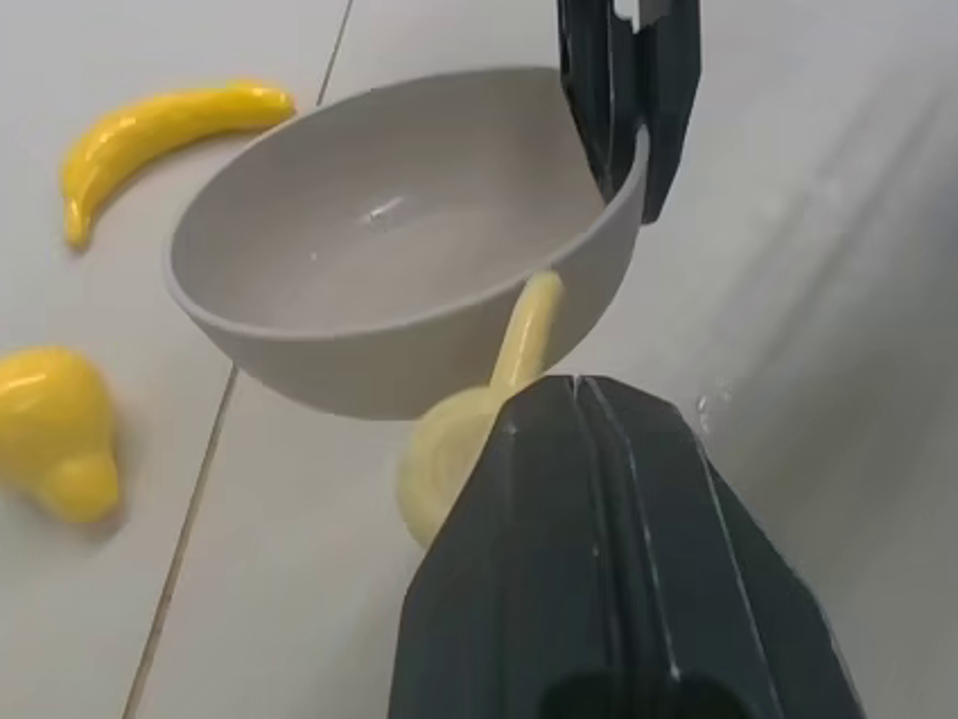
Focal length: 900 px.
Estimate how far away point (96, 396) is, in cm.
36.0
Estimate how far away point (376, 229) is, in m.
0.278
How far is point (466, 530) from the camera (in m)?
0.068
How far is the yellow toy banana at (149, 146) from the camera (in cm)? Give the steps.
Actual size: about 12.1 cm
Edges: (65, 200), (255, 79)
Size in the image = sqrt((255 - 65)^2 + (200 - 79)^2) = 225 px
Depth = focal length * actual size / size in the image = 900 * 12.1 / 225 = 48.4 cm
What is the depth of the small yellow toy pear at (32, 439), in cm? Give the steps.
Actual size: about 6.1 cm
Edges: (27, 350), (37, 503)
Size in the image = sqrt((37 - 27)^2 + (503 - 350)^2) = 153 px
Depth = focal length * actual size / size in the image = 900 * 6.1 / 153 = 35.9 cm
